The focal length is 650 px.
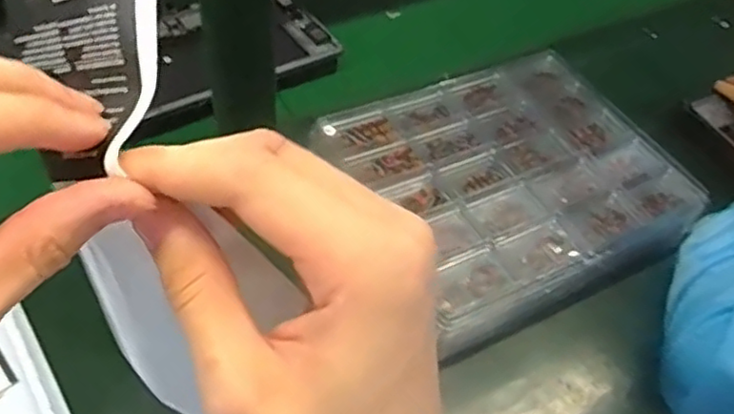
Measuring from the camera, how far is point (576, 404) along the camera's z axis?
0.52 m

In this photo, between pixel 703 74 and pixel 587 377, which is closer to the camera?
pixel 587 377

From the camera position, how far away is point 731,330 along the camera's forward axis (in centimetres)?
42.9

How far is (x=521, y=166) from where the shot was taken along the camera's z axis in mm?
547

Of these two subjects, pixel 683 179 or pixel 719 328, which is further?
pixel 683 179

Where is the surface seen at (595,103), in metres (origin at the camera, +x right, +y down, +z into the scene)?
(0.213, -0.097, 0.608)

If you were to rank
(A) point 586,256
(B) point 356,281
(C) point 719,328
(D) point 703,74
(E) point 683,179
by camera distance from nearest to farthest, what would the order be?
(B) point 356,281 < (C) point 719,328 < (A) point 586,256 < (E) point 683,179 < (D) point 703,74

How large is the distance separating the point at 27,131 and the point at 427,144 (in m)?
0.42

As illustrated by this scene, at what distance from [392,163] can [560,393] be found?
234 mm

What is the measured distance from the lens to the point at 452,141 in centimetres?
55.9

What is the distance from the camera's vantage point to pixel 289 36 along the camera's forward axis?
0.70 metres

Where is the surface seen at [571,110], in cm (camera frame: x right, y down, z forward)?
(18.8, -8.9, 60.0)

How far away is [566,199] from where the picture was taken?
525mm

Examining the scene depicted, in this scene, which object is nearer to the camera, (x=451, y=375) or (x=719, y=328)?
(x=719, y=328)

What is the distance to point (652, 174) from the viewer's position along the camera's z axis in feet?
1.81

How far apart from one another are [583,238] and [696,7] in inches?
19.94

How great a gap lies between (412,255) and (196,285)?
0.195ft

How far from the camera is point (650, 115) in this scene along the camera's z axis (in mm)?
683

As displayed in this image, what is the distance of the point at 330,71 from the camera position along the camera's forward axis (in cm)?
68.5

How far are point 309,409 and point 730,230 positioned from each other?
45.2 cm

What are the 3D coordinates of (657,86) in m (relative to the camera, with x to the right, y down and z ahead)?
(0.321, -0.133, 0.719)

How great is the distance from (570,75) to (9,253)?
56.3 cm

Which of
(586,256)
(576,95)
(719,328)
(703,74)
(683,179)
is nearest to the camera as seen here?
(719,328)
